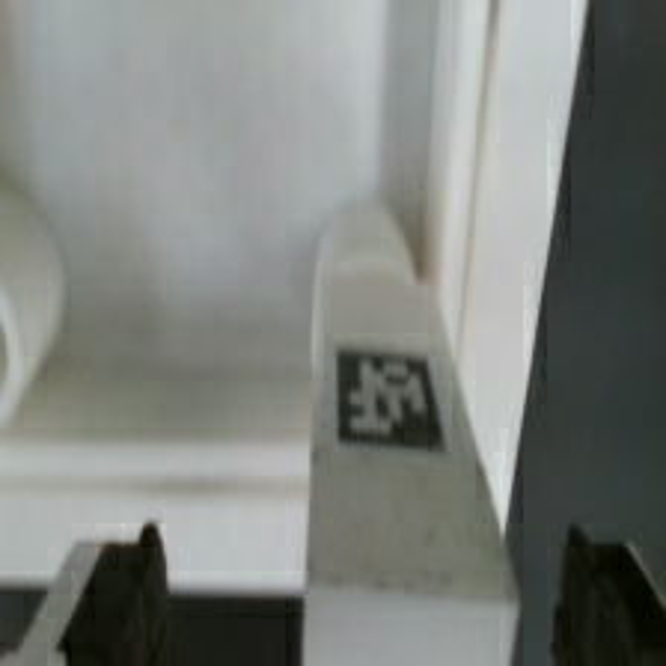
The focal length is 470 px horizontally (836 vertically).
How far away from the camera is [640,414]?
177mm

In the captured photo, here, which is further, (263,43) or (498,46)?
(263,43)

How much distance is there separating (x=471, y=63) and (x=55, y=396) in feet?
0.454

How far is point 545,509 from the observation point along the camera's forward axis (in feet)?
0.611

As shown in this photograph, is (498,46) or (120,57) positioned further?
(120,57)

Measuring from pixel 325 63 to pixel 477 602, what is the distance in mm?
100

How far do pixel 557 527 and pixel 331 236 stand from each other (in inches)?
4.57

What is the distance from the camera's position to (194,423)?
0.489 feet

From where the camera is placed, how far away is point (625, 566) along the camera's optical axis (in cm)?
7.6

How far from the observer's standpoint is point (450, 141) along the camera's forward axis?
0.123m

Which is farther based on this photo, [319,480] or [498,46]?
[498,46]

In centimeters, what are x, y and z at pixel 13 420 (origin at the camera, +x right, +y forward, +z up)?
(-10.1, 14.6, -1.6)

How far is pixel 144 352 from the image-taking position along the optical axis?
0.161 meters

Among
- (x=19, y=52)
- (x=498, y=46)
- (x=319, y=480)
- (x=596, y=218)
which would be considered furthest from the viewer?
(x=596, y=218)

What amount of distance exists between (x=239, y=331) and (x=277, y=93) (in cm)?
4.7

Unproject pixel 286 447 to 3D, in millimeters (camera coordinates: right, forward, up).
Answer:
(-16, 145, -21)

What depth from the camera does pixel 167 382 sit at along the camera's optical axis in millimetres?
160

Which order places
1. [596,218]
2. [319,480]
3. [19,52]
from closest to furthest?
[319,480]
[19,52]
[596,218]

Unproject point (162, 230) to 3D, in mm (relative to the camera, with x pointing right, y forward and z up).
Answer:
(-56, 151, 18)

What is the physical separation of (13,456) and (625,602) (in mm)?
159

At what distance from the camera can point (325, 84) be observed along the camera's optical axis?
141mm

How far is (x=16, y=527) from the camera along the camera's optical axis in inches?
5.80
